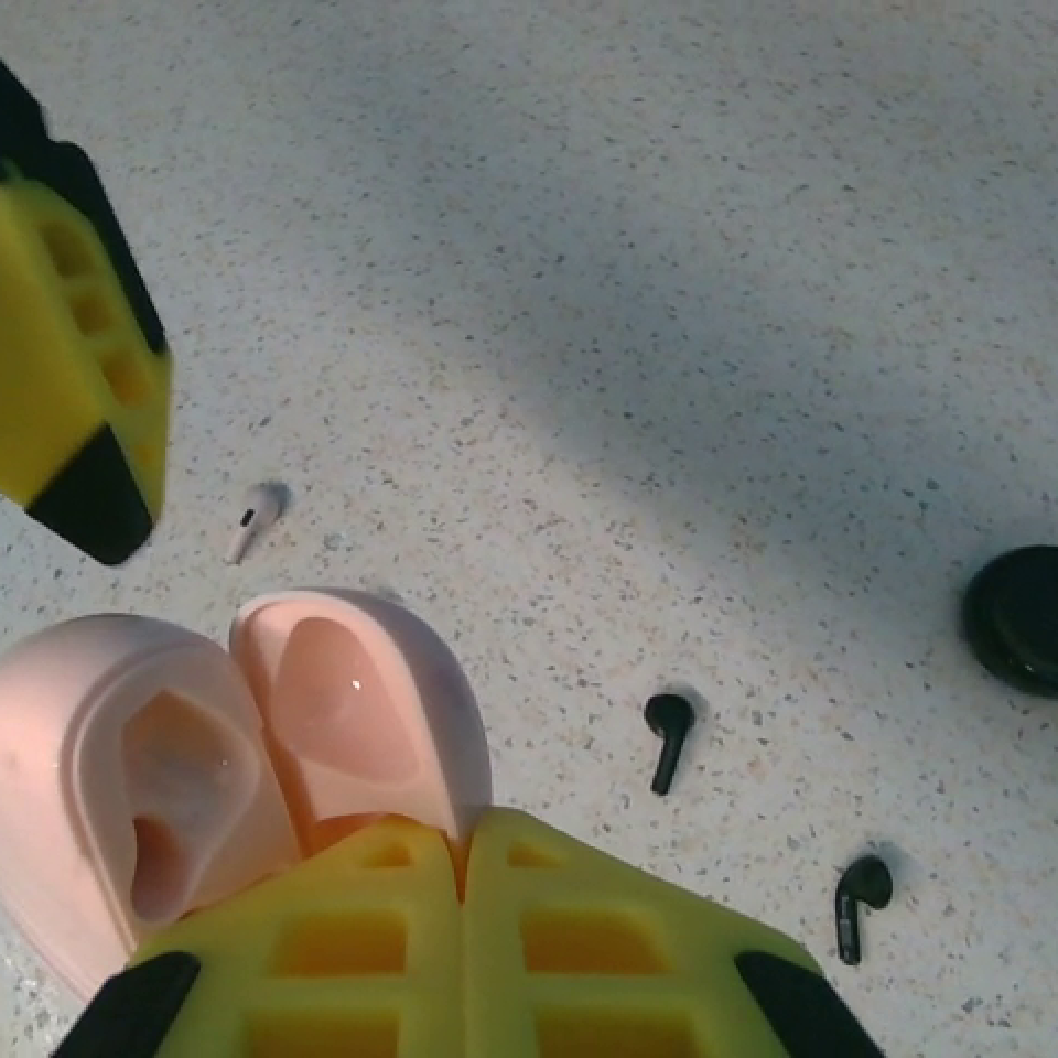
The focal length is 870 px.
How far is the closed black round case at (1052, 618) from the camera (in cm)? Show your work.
Physical size ≈ 4.8 cm
Endpoints: (1052, 545), (1052, 697)
Size in the image = 697 - 545 = 152 px
Distance = focal length * physical size / size in the image = 870 * 4.8 / 152 = 27.5 cm
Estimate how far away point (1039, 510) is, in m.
0.295
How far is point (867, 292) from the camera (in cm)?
33.5
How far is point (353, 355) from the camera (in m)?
0.365
